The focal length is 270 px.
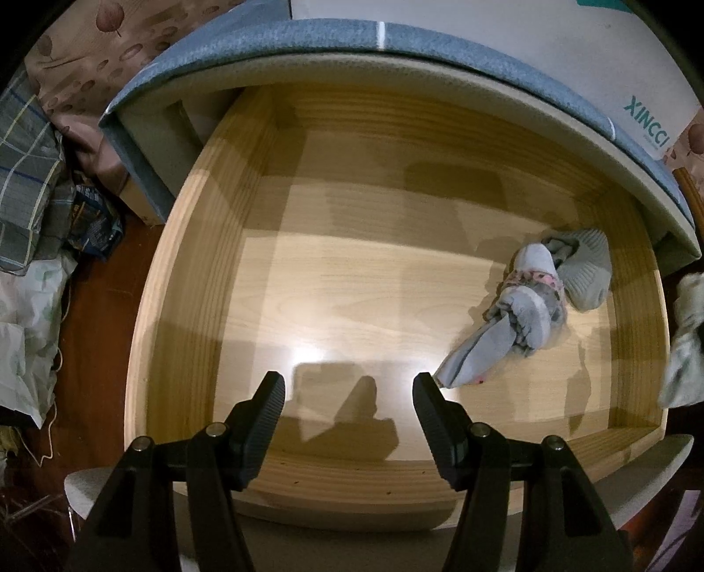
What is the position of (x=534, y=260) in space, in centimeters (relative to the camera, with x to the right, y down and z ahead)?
(13.5, -3.0, 16.0)

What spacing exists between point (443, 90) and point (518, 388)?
203 mm

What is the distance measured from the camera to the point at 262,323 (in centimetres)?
18.1

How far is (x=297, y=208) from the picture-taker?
0.21m

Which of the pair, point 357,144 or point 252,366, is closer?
point 252,366

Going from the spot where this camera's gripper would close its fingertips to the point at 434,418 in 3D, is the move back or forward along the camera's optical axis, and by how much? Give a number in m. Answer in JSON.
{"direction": "back", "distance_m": 0.046}

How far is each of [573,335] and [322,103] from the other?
0.32m

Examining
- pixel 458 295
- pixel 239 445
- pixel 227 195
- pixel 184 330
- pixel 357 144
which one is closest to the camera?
pixel 239 445

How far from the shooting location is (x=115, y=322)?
1.623 ft

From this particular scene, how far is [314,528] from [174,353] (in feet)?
0.36

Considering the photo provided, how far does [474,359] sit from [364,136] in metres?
0.23

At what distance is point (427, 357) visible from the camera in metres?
0.18

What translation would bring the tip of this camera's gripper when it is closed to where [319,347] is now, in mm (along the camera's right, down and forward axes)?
(-19, -5, 48)

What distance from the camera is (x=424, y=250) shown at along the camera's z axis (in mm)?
202

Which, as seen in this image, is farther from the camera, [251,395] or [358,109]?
[358,109]

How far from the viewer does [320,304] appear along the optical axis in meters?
0.19

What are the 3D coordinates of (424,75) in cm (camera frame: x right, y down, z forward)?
(2.9, -8.5, 7.2)

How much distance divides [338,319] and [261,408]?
104 mm

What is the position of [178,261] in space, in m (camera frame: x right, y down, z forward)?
(-0.087, -0.021, 0.119)

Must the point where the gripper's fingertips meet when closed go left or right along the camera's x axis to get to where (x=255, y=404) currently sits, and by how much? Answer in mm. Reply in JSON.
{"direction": "left", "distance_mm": 33}

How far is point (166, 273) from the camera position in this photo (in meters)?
0.11

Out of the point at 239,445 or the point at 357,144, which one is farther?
the point at 357,144

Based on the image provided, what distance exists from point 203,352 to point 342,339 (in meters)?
0.09

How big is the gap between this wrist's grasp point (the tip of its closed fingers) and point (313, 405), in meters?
0.05

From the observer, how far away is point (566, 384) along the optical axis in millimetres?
175

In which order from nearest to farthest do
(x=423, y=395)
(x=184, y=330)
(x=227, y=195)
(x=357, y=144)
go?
(x=423, y=395) → (x=184, y=330) → (x=227, y=195) → (x=357, y=144)

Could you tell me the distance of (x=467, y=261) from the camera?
0.20 m
